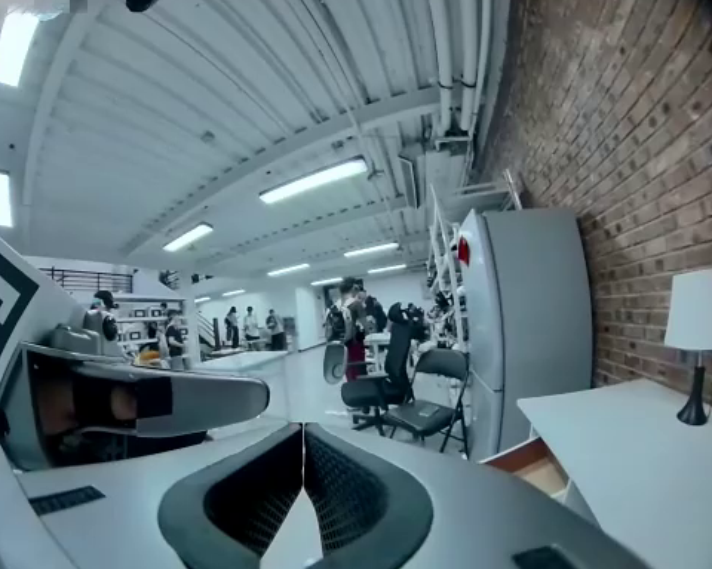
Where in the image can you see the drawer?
(536, 461)

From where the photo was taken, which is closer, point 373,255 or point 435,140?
point 435,140

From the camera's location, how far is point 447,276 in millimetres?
2336

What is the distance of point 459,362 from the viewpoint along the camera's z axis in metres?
1.364

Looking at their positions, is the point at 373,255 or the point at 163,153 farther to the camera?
the point at 373,255

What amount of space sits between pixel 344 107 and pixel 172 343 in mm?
4286

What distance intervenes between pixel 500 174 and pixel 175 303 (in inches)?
206.32

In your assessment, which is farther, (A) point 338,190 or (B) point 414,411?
(A) point 338,190

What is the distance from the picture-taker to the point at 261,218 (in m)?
3.394

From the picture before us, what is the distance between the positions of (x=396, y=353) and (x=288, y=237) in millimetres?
2959

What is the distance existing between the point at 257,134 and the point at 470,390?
110.49 inches

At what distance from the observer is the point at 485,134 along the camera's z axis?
1797mm

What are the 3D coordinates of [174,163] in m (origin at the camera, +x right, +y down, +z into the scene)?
(-1.879, -1.401, 1.788)

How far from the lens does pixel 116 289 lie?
112.49 inches

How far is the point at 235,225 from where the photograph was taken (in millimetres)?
3385

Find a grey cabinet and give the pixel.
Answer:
(522,325)

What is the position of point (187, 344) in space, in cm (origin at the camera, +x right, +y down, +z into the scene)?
(-304.2, 105.6, 320.7)

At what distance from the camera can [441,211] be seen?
63.45 inches

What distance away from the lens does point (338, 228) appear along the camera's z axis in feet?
12.972
